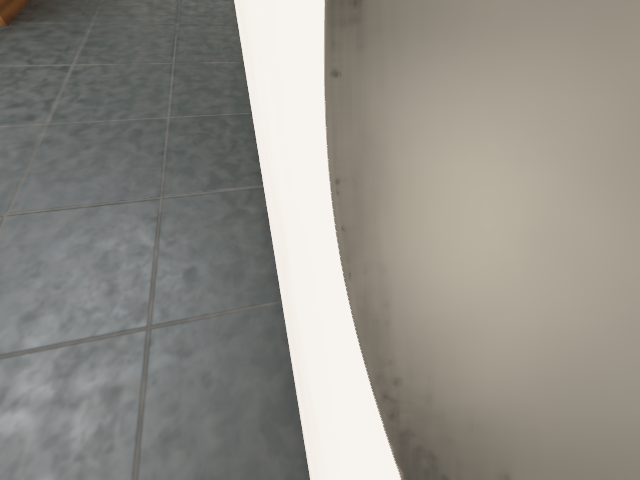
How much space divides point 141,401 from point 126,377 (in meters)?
0.060

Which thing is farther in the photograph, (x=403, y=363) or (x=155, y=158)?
(x=155, y=158)

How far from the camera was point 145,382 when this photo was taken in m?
0.519

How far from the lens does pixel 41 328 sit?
0.551 meters

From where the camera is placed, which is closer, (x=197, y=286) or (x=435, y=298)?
(x=435, y=298)

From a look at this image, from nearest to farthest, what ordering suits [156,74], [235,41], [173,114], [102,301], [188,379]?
[188,379] < [102,301] < [173,114] < [156,74] < [235,41]

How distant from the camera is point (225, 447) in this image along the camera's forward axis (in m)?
0.479

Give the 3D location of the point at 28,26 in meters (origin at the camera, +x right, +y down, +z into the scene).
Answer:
(-1.325, -0.970, 1.154)

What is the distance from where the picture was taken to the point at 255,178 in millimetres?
821

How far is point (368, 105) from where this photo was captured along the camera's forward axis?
0.397 ft

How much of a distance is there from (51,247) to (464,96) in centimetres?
92.4

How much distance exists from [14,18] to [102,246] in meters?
1.442

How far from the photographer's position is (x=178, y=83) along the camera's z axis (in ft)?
3.414

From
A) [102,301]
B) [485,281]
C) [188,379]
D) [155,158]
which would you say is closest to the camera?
[485,281]

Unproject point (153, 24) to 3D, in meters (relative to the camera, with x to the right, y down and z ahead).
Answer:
(-0.831, -1.076, 1.268)

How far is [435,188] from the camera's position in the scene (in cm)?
8.3

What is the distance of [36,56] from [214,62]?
700 mm

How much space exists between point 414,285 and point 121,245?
2.591 ft

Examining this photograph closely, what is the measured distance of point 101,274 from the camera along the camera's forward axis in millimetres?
621

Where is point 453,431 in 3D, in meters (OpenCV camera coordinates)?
(0.049, 0.071, 0.094)

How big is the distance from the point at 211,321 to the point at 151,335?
0.127 m

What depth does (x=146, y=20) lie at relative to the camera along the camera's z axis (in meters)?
1.282

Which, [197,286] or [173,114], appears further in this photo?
[173,114]
